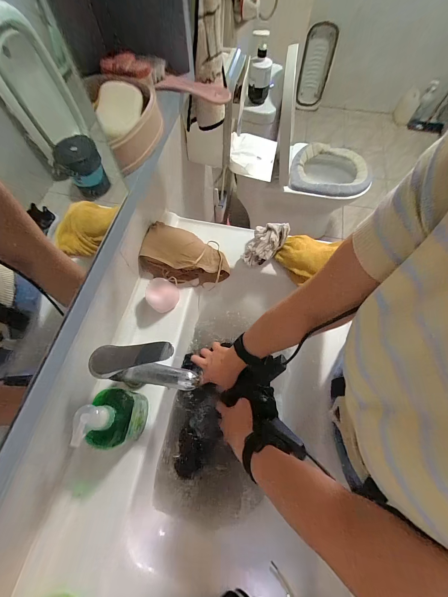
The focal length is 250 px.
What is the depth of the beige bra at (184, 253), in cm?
57.7
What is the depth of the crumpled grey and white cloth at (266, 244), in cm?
58.7
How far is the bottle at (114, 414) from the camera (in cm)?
37.6
